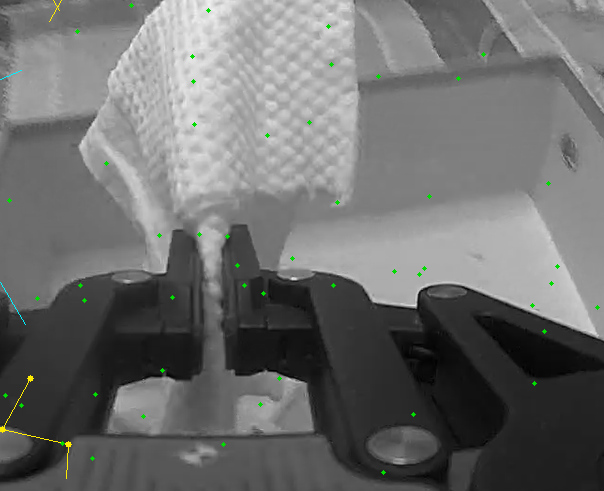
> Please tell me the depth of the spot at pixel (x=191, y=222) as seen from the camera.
Relative to the camera, the spot at pixel (x=191, y=222) sits at a depth of 0.136 m.
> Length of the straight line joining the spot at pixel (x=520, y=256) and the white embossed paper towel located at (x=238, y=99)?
The spot at pixel (x=520, y=256) and the white embossed paper towel located at (x=238, y=99) sit about 0.343 m from each other.
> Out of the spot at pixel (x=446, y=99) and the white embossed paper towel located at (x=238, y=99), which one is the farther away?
From the camera's viewpoint, the farther of the spot at pixel (x=446, y=99) and the white embossed paper towel located at (x=238, y=99) is the spot at pixel (x=446, y=99).
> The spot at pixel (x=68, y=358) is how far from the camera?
By my estimate, the spot at pixel (x=68, y=358) is 0.076 m from the camera.
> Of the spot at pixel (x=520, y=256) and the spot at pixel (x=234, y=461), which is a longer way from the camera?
Given the spot at pixel (x=520, y=256) and the spot at pixel (x=234, y=461), the farther one from the lens is the spot at pixel (x=520, y=256).
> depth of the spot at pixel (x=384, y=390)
In this image, the depth of the spot at pixel (x=384, y=390) is roughly 0.073 m.
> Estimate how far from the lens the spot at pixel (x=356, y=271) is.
By my estimate, the spot at pixel (x=356, y=271) is 0.442 m from the camera.
